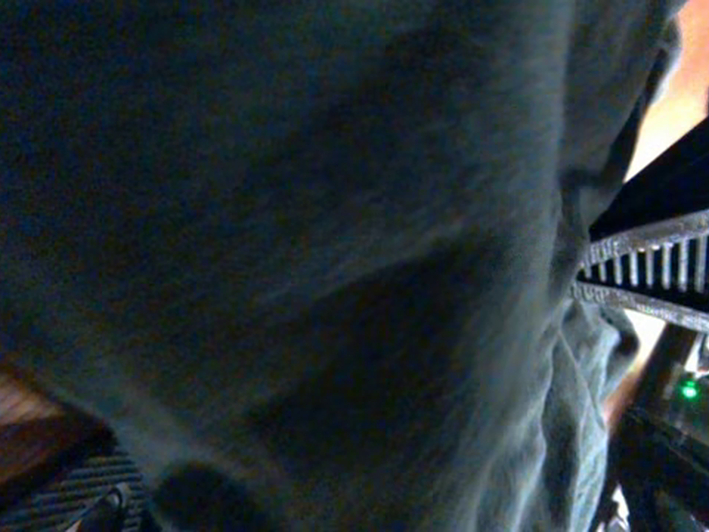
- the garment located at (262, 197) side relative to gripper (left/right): Left.
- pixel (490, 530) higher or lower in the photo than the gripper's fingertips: Lower.
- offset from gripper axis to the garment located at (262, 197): 22 millimetres to the left, 45 millimetres up.
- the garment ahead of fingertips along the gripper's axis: 14 millimetres.
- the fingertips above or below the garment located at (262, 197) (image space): Below.
